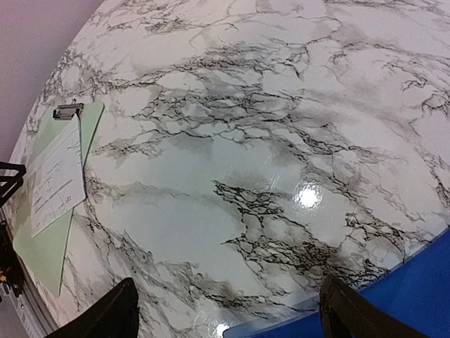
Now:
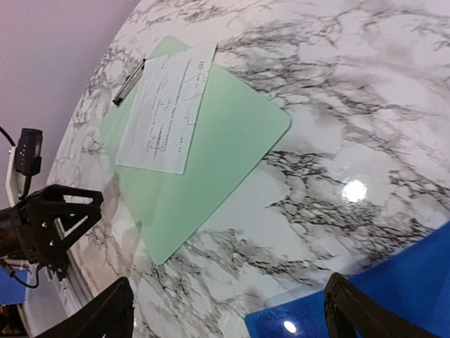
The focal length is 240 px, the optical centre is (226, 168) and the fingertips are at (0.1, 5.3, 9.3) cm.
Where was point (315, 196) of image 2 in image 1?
[271, 235]
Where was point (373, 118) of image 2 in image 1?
[333, 159]
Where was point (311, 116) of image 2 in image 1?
[270, 153]
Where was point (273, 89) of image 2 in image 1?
[233, 120]
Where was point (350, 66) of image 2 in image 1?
[314, 101]
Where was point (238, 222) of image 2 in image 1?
[193, 256]
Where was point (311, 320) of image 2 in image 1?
out of view
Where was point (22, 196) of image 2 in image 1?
out of view
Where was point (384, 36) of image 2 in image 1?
[353, 71]
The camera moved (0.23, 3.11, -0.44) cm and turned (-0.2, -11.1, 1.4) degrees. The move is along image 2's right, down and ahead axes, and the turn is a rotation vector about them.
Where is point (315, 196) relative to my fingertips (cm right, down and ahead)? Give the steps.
Same point in image 1: (271, 235)
Lens distortion: small
With the camera's turn undone = (271, 235) rotated by (0.2, 11.1, -1.4) degrees = (323, 236)
Parallax in y = 236 − 196 = 40 px
Pixels from centre = 236 − 168 = 68 px
Depth = (focal length × move down − pixels from centre × move ahead) / parallax = (240 × 3.11 − 68 × (-0.44)) / 40 = (746.4 − (-29.92)) / 40 = 776.32 / 40 = 19.4 cm
Right of the camera ≈ 7.6 cm
Down from the camera ≈ 2.4 cm
From the fingertips = (right, down, depth) − fingertips = (7.6, 2.4, 19.4) − (0.1, 5.3, 9.3) = (7.5, -2.9, 10.1) cm
Between the fingers? no
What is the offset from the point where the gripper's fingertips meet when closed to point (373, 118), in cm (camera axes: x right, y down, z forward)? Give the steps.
Same point in image 1: (333, 159)
Lens distortion: too large to triangulate
Depth by eye ≈ 17.4 cm
Right of the camera ≈ 12.4 cm
Down from the camera ≈ -4.2 cm
From the fingertips = (right, down, depth) − fingertips = (12.4, -4.2, 17.4) − (0.1, 5.3, 9.3) = (12.3, -9.5, 8.1) cm
Between the fingers? no
